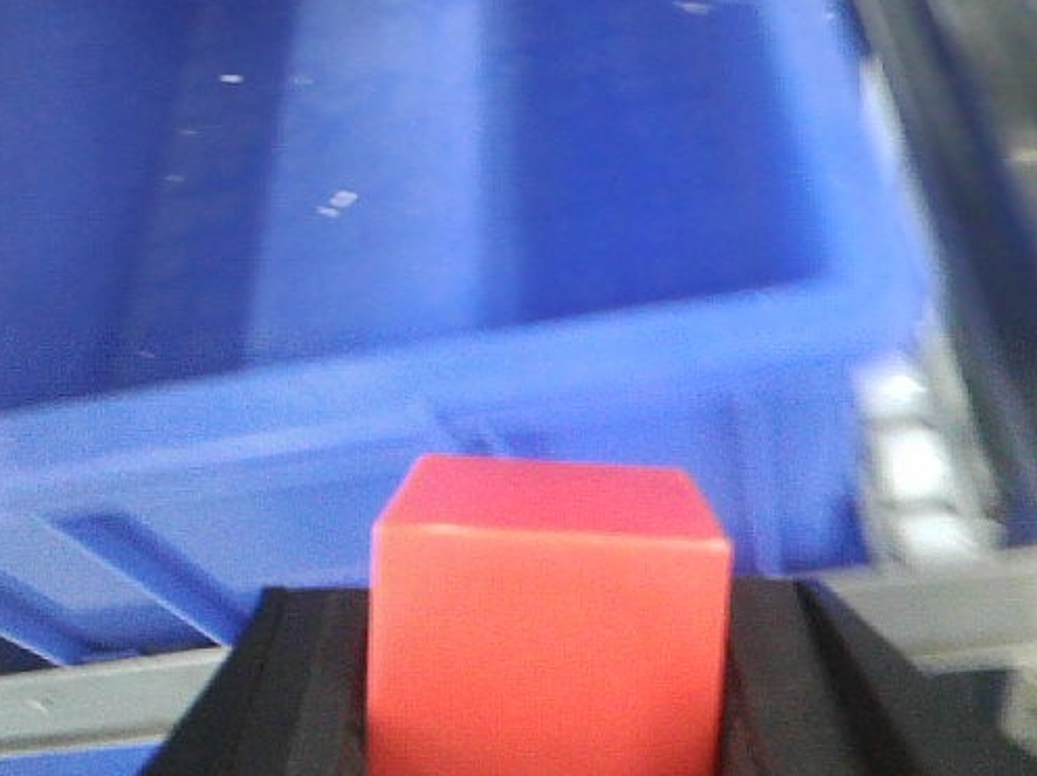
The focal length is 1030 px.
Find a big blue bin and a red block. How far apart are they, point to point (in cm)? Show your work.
Big blue bin: pixel (268, 205), depth ≈ 54.6 cm
Red block: pixel (545, 660), depth ≈ 9.9 cm
Difference across the image ≈ 18.5 cm
Depth difference = 54.6 - 9.9 = 44.7 cm
Total distance = √(difference across the image² + depth difference²) = √(18.5² + 44.7²) = 48.4 cm
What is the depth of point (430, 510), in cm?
10.1
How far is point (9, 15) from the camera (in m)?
0.467
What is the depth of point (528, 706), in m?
0.100
